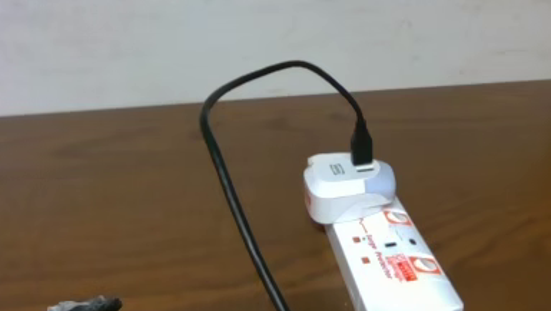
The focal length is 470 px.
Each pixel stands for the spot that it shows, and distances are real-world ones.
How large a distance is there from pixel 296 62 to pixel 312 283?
0.34 metres

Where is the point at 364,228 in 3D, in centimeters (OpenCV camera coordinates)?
(6.5, 5.3, 33.2)

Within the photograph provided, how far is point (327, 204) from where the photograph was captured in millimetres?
346

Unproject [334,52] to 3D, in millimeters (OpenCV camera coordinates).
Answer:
(79, -136, 614)

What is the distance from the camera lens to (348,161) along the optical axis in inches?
14.56

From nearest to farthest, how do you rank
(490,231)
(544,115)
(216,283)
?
1. (216,283)
2. (490,231)
3. (544,115)

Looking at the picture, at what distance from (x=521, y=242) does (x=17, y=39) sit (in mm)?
565

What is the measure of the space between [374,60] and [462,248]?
0.34 m

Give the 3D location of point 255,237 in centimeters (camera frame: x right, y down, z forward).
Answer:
(-1.5, 6.6, 37.9)

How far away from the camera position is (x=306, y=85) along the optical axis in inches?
24.98

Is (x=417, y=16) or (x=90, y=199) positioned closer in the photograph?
(x=90, y=199)

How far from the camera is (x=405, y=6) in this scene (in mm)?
594

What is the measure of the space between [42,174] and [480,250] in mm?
418

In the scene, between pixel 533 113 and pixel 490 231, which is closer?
pixel 490 231

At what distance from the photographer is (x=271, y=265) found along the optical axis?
0.35 meters

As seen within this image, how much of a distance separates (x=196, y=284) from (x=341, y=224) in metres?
0.11

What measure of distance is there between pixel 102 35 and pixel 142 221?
0.27 meters

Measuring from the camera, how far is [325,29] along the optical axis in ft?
1.96

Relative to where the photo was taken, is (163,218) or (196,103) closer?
(163,218)

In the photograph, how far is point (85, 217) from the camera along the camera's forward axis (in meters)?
0.42

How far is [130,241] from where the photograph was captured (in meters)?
0.39

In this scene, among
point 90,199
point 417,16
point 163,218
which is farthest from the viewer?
point 417,16

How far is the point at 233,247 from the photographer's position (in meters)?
0.37
